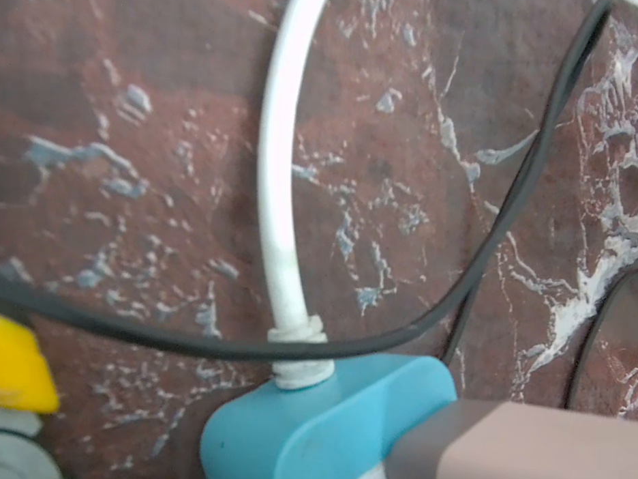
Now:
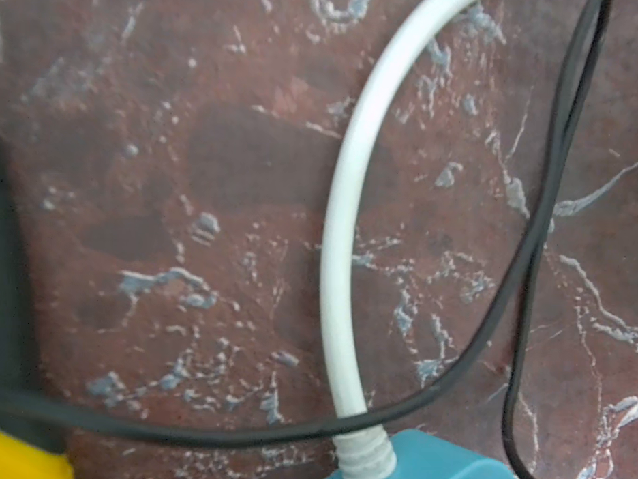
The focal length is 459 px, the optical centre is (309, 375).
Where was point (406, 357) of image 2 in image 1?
[347, 282]
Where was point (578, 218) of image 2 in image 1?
[499, 169]
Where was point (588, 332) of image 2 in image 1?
[506, 279]
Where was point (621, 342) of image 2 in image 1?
[533, 293]
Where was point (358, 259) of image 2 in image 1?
[300, 170]
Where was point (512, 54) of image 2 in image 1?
out of view
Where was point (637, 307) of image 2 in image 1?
[545, 261]
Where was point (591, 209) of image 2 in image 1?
[510, 162]
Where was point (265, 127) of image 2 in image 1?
[204, 5]
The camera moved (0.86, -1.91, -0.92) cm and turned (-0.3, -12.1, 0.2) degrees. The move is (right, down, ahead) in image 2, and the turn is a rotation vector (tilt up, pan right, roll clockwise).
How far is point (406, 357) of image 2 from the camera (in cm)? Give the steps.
Match in image 1: (347, 282)
Lens distortion: small
Without the rotation = (347, 282) rotated by (0.3, 12.1, -0.2) degrees = (448, 275)
Shift in y = 275 − 357 = -82 px
Pixels from centre = 275 − 375 = -100 px
Depth = (focal length × move down − pixels from centre × move ahead) ÷ shift = (459 × (-1.91) − (-100) × (-0.92)) ÷ (-82) = (-876.69 − 92) ÷ (-82) = -968.69 ÷ (-82) = 11.8 cm
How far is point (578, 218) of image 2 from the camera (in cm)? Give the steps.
Match in image 1: (499, 169)
Lens distortion: small, but non-square pixels can throw off triangulation
Depth by eye ≈ 14.4 cm
